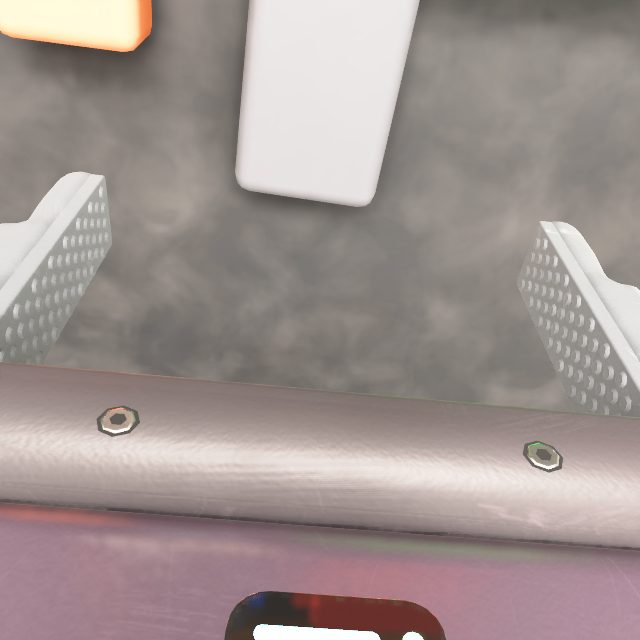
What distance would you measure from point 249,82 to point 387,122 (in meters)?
0.06

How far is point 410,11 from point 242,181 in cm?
10.5

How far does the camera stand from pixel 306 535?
0.06 meters

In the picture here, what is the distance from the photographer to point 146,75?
0.29m

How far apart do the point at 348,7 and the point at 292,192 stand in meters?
0.09

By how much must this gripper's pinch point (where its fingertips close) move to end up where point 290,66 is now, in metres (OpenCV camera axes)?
(-0.013, -0.085, 0.101)

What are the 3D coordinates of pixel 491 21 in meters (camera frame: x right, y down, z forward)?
(0.077, -0.134, 0.276)

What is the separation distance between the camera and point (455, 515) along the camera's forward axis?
65mm

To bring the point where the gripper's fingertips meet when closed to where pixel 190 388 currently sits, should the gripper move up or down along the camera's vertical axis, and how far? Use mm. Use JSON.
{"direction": "down", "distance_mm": 32}

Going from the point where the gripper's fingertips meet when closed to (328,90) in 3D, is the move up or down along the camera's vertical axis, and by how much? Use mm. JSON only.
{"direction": "up", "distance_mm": 77}

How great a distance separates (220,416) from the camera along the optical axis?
7.3cm

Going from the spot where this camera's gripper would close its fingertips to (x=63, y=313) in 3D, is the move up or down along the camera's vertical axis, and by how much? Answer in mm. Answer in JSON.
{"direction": "down", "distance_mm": 22}

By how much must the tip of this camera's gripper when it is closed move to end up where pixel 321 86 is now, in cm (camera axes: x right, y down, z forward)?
(0.0, -7.9, 10.6)

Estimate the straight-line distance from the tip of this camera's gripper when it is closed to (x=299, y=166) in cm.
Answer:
13.7

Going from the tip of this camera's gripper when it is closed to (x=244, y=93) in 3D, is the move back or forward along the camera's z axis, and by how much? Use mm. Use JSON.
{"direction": "forward", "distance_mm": 111}

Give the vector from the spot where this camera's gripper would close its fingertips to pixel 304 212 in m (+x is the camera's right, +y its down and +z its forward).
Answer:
(-0.009, -0.035, 0.171)

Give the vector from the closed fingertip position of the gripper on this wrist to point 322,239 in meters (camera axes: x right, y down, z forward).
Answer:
(0.001, -0.022, 0.181)

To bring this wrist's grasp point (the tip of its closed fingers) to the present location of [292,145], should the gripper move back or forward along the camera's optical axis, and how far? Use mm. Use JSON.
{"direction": "forward", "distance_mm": 122}

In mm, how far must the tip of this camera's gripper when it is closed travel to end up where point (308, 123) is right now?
133

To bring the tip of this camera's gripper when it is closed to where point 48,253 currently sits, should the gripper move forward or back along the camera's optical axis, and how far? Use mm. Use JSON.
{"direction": "back", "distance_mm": 40}
